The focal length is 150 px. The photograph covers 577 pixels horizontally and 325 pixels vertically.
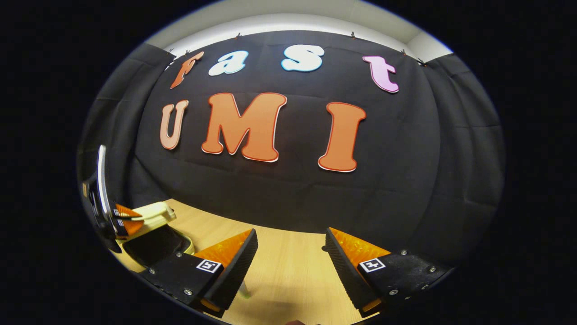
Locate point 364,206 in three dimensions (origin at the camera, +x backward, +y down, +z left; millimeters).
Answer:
(-563, 204, -331)

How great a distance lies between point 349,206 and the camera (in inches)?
22.49

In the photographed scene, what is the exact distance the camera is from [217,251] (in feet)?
0.291

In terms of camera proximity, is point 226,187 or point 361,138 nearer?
point 361,138

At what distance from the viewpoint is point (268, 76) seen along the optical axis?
1.685 feet

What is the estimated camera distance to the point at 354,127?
507 mm

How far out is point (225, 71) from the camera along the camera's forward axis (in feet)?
1.734

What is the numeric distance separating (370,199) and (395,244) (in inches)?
18.95

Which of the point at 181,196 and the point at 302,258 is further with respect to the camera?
the point at 181,196

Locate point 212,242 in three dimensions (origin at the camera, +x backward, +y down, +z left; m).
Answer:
(-0.455, 0.352, 0.318)

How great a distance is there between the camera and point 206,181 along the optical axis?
60.7 centimetres

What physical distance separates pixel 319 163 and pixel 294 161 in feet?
0.310

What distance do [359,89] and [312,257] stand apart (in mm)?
801

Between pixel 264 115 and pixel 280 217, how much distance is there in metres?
0.497

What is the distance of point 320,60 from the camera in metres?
0.476

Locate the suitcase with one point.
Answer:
(151, 246)

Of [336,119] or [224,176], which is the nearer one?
[336,119]

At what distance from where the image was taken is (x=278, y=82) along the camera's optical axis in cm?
51.2
